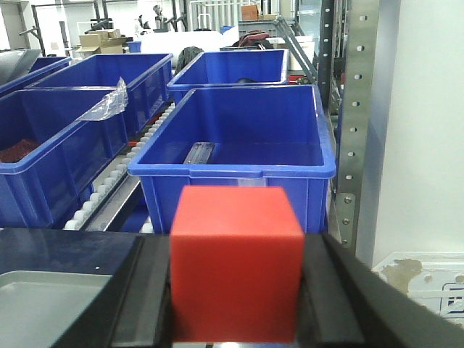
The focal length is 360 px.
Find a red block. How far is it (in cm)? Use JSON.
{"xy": [237, 237], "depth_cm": 8.2}
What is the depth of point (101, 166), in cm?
94.8
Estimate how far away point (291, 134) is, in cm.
100.6
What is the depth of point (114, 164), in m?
1.042
